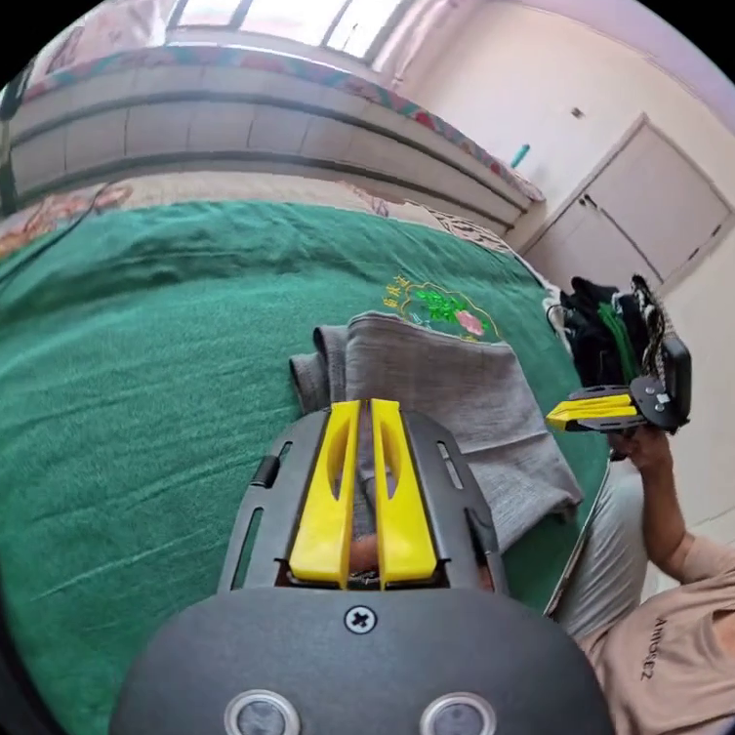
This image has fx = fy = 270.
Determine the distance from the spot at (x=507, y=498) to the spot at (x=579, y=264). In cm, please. 297.7 cm
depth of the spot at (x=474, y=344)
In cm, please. 40.9 cm
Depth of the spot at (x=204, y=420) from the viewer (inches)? 9.9 in
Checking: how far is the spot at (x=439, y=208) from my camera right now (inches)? 77.6 in
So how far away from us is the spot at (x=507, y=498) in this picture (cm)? 27.5 cm
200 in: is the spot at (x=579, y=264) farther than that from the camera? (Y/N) N
